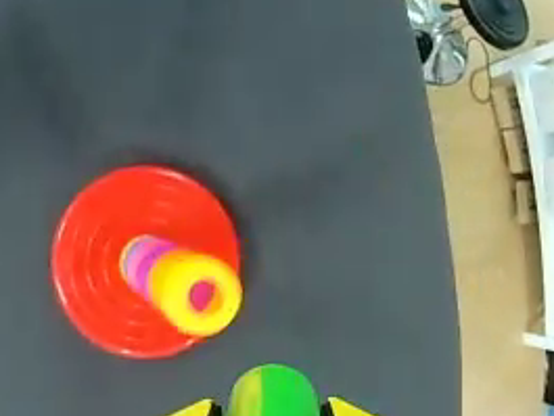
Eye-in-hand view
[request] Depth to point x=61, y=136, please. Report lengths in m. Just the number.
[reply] 0.368
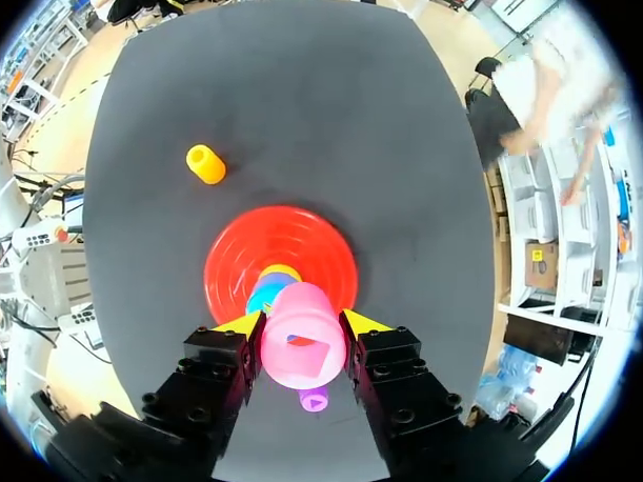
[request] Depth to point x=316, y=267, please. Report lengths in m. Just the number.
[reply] 0.229
